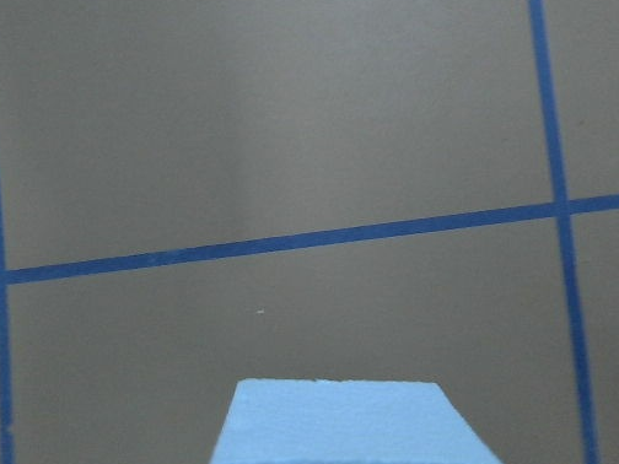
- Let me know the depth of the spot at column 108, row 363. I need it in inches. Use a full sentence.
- From where the picture was taken, the spot at column 108, row 363 is about 15.5 inches away.
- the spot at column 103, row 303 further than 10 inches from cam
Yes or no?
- yes
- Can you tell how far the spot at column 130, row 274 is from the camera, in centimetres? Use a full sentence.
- From the lens, the spot at column 130, row 274 is about 39.6 centimetres away.
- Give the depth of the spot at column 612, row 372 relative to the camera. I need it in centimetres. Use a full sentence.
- The estimated depth of the spot at column 612, row 372 from the camera is 39.4 centimetres.
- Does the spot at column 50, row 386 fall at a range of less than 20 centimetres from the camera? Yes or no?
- no
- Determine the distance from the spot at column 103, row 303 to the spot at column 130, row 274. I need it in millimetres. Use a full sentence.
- distance from the spot at column 103, row 303 to the spot at column 130, row 274 is roughly 28 millimetres
